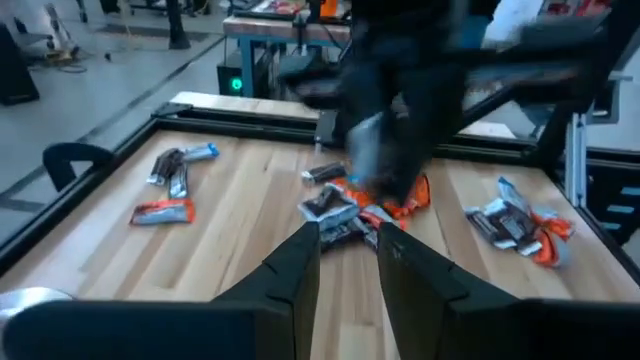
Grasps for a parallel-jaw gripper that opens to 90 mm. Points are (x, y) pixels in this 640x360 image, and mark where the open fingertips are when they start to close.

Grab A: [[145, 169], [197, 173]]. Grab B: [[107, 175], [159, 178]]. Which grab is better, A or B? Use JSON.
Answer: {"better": "A", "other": "finger_hits_object"}

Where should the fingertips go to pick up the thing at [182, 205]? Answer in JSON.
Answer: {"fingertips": [[161, 190], [195, 181]]}

